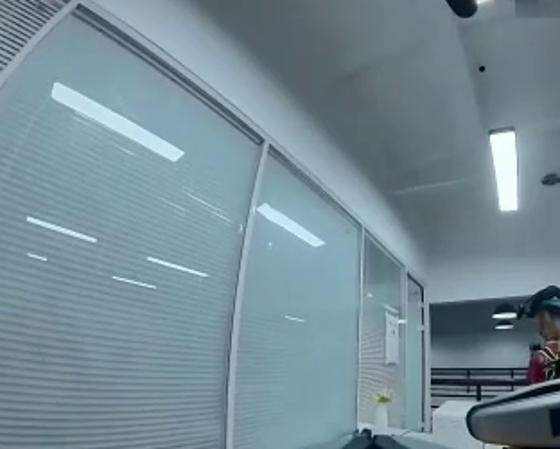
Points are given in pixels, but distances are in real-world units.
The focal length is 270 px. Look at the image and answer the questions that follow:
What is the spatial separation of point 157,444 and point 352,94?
2736 mm

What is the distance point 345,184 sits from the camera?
6.967ft

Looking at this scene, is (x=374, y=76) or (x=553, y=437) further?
(x=374, y=76)

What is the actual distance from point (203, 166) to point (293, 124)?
75.6 centimetres

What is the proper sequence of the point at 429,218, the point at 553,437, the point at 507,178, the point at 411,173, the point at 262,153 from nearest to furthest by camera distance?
1. the point at 553,437
2. the point at 262,153
3. the point at 507,178
4. the point at 411,173
5. the point at 429,218

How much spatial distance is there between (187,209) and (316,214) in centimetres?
84.6

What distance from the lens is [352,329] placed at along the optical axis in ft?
5.686

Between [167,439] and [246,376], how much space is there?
40.9 cm

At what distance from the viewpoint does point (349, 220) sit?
2021 mm

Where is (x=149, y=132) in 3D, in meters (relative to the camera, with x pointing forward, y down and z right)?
(1.070, -0.353, -0.487)

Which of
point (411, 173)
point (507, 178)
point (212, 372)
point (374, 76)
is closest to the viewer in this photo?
point (212, 372)

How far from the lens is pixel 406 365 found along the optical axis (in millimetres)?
2367

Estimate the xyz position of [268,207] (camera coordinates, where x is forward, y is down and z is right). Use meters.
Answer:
(1.441, -0.085, -0.058)

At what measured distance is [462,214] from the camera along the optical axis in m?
3.381

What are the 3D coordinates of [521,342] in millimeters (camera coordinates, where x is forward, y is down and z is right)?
(3727, 2170, 4864)

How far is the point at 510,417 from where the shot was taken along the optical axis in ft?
0.324

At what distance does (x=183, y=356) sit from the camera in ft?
3.045

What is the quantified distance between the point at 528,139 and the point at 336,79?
7.155 feet

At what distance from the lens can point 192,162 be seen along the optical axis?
1.184m

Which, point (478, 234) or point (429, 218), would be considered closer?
point (478, 234)

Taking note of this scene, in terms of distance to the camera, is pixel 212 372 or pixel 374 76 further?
pixel 374 76

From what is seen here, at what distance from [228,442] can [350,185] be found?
6.276 ft

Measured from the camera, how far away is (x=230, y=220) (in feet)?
4.117
